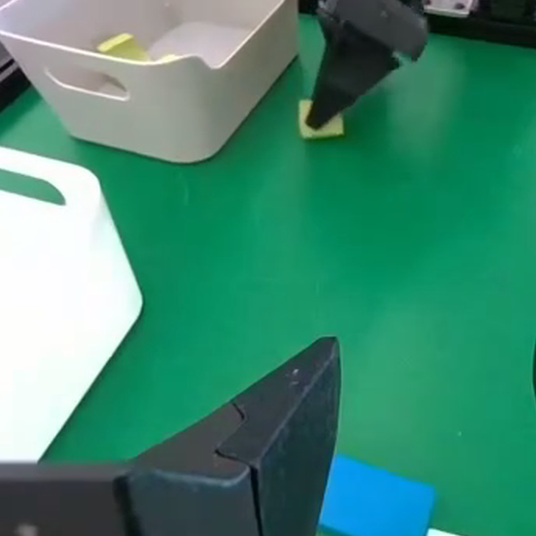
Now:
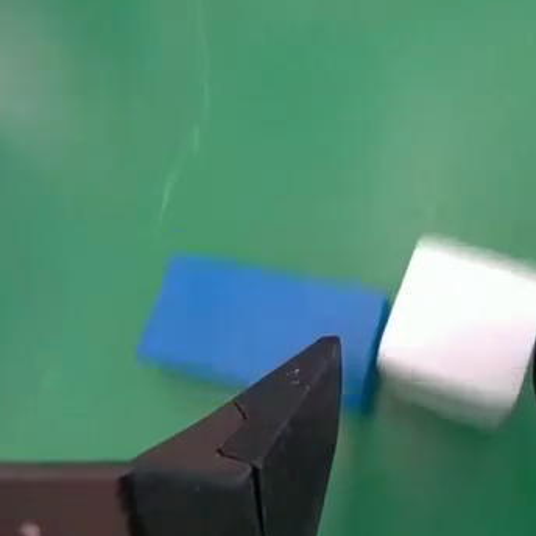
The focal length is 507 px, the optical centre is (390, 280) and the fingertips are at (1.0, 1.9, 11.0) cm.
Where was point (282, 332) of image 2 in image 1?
[378, 510]
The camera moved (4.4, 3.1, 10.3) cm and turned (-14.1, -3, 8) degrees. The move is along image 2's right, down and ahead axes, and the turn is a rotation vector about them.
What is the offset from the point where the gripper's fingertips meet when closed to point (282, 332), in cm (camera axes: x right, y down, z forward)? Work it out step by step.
Same point in image 1: (378, 510)
Lens distortion: small
Corrected for the turn = (378, 510) rotated by (14.1, 3, -8) degrees = (426, 370)
Disparity in x = 426 - 282 = 144 px
Pixels from centre = 426 - 390 = 36 px
Depth = (focal length * move right - pixels from centre * move ahead) / disparity = (507 * 4.4 - 36 * 10.3) / 144 = (2230.8 - 370.8) / 144 = 1860 / 144 = 12.9 cm
Right of the camera = (x - centre x) * depth / focal length = (282 - 390) * 12.9 / 507 = -2.7 cm
Down from the camera = (y - centre y) * depth / focal length = (332 - 280) * 12.9 / 507 = 1.3 cm
Offset = (right, down, depth) - fingertips = (-2.7, 1.3, 12.9) - (1.0, 1.9, 11.0) = (-3.7, -0.6, 1.9) cm
Is that point where the fingertips would close? no
